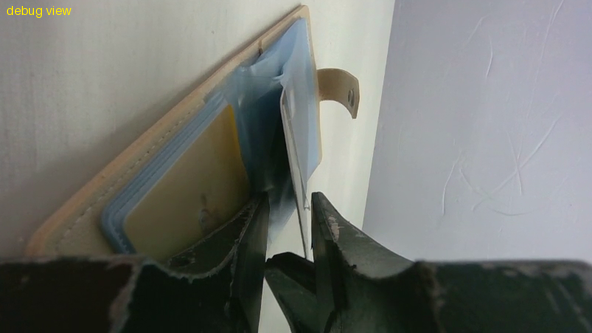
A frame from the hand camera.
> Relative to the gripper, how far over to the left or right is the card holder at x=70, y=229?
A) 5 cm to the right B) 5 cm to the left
B) 5 cm to the left
